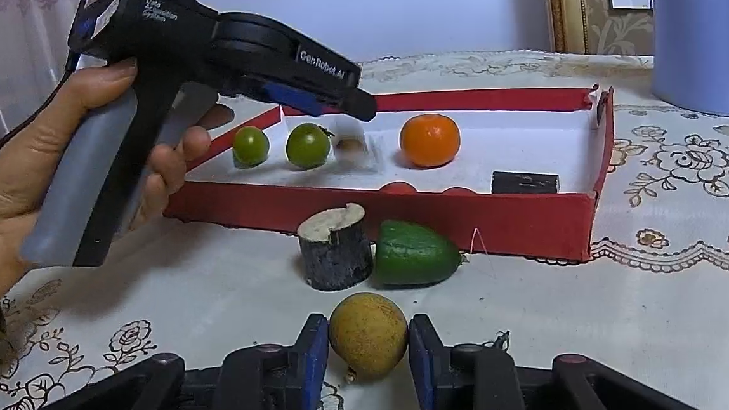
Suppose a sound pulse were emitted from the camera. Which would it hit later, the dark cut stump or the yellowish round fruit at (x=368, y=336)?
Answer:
The dark cut stump
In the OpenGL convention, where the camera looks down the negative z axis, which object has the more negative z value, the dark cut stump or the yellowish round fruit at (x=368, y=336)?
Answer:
The dark cut stump
